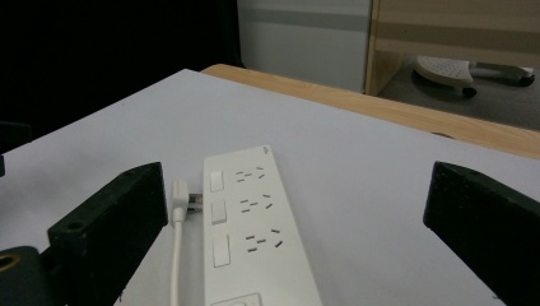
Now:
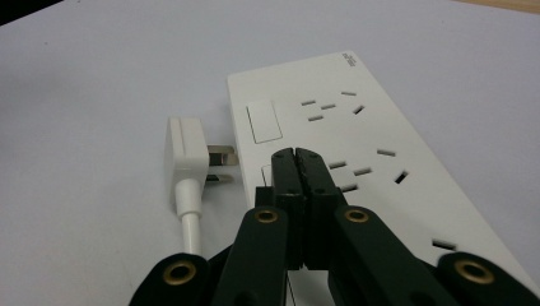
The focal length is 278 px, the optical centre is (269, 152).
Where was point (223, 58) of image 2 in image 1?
[207, 144]
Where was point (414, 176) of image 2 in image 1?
[274, 206]
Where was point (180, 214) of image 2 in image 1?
[174, 222]
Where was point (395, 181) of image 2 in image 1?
[266, 208]
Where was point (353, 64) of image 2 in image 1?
[266, 152]
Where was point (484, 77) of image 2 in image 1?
[342, 157]
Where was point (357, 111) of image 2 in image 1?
[260, 177]
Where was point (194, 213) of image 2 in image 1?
[179, 221]
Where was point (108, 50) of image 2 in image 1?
[141, 138]
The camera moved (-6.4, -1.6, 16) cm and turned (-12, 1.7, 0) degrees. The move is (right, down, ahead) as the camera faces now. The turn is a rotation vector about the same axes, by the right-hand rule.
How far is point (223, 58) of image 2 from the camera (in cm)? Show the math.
Same point in image 1: (207, 144)
Lens distortion: small
Without the rotation = (207, 144) rotated by (12, -1.7, 0) degrees = (196, 84)
Disparity in x = 196 − 223 = -27 px
Pixels from centre = 196 − 269 = -73 px
Depth = (focal length × move right − pixels from centre × move ahead) / disparity = (278 × (-6.4) − (-73) × 16) / (-27) = (-1779.2 − (-1168)) / (-27) = -611.2 / (-27) = 22.6 cm
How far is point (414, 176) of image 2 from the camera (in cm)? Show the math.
Same point in image 1: (274, 206)
Lens distortion: small
Without the rotation = (274, 206) rotated by (12, -1.7, 0) degrees = (266, 147)
Disparity in x = 266 − 414 = -148 px
Pixels from centre = 266 − 269 = -3 px
Depth = (focal length × move right − pixels from centre × move ahead) / disparity = (278 × (-6.4) − (-3) × 16) / (-148) = (-1779.2 − (-48)) / (-148) = -1731.2 / (-148) = 11.7 cm
